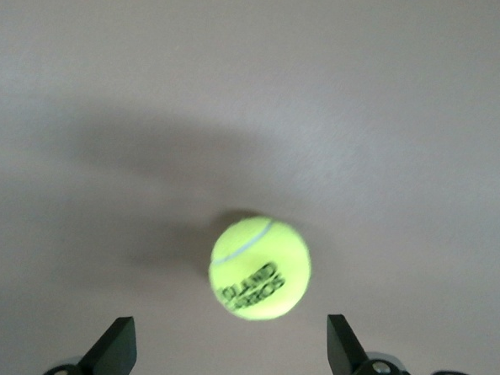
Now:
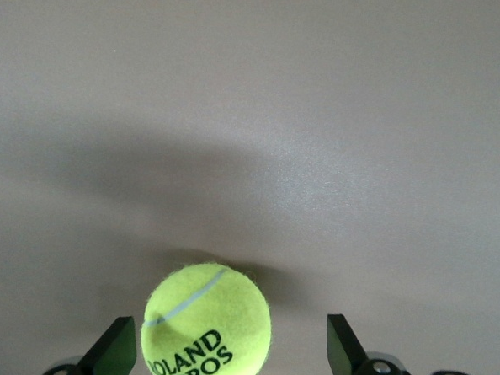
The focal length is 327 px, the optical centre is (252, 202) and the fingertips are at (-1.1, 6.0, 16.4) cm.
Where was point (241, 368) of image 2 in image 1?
[288, 293]
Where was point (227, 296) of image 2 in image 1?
[278, 240]
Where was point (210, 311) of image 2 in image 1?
[266, 250]
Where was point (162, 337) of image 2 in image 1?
[230, 270]
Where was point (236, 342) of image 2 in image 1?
[286, 273]
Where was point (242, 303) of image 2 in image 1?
[289, 246]
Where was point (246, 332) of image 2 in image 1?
[293, 266]
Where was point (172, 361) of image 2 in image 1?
[238, 287]
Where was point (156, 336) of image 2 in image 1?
[226, 269]
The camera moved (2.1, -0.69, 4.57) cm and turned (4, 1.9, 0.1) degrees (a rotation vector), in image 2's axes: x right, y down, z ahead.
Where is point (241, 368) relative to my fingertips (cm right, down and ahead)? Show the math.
In image 1: (288, 293)
Lens distortion: small
Corrected for the turn = (288, 293) rotated by (-4, -1.9, -0.1) degrees = (278, 318)
Parallax in y = 318 - 368 = -50 px
Pixels from centre = 318 - 202 = 116 px
Depth = (focal length × move down - pixels from centre × move ahead) / parallax = (327 × (-0.69) - 116 × 4.57) / (-50) = (-225.63 - 530.12) / (-50) = -755.75 / (-50) = 15.1 cm
Right of the camera = (x - centre x) × depth / focal length = (241 - 252) × 15.1 / 327 = -0.5 cm
Down from the camera = (y - centre y) × depth / focal length = (368 - 202) × 15.1 / 327 = 7.7 cm
Offset = (right, down, depth) - fingertips = (-0.5, 7.7, 15.1) - (-1.1, 6.0, 16.4) = (0.6, 1.7, -1.3) cm
Is that point where the fingertips would close? maybe
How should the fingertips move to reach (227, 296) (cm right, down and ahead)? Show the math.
In image 1: (278, 240)
Lens distortion: small
Corrected for the turn = (278, 240) rotated by (-4, -1.9, -0.1) degrees = (267, 263)
Parallax in x = 267 - 227 = 40 px
Pixels from centre = 267 - 252 = 15 px
Depth = (focal length × move right - pixels from centre × move ahead) / parallax = (327 × 2.1 - 15 × 4.57) / 40 = (686.7 - 68.55) / 40 = 618.15 / 40 = 15.5 cm
Right of the camera = (x - centre x) × depth / focal length = (227 - 252) × 15.5 / 327 = -1.2 cm
Down from the camera = (y - centre y) × depth / focal length = (296 - 202) × 15.5 / 327 = 4.5 cm
Offset = (right, down, depth) - fingertips = (-1.2, 4.5, 15.5) - (-1.1, 6.0, 16.4) = (-0.1, -1.5, -0.9) cm
Is that point where the fingertips would close? maybe
